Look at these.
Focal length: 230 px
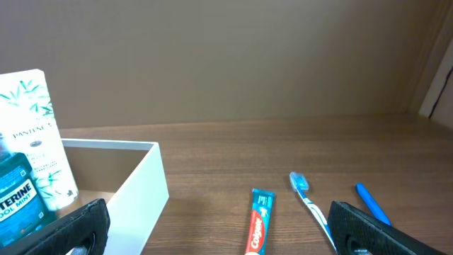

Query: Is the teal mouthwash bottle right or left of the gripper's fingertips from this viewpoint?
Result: left
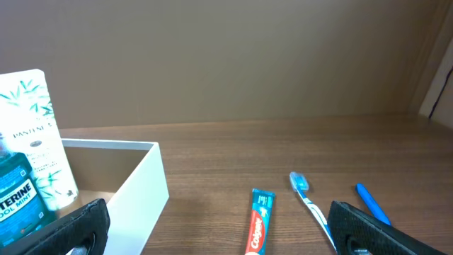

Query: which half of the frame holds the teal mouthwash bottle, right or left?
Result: left
